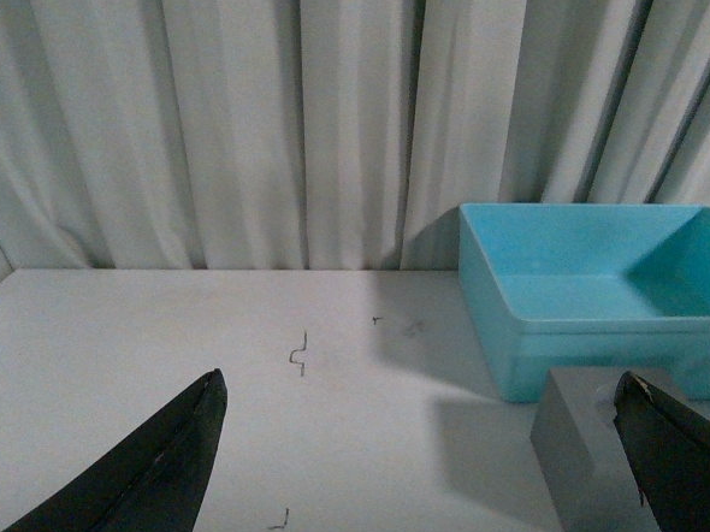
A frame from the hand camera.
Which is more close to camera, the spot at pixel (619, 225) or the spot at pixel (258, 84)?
the spot at pixel (258, 84)
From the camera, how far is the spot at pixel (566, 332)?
381 mm
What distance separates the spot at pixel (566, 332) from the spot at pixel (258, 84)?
381 mm
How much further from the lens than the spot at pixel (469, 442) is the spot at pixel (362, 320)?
144 mm
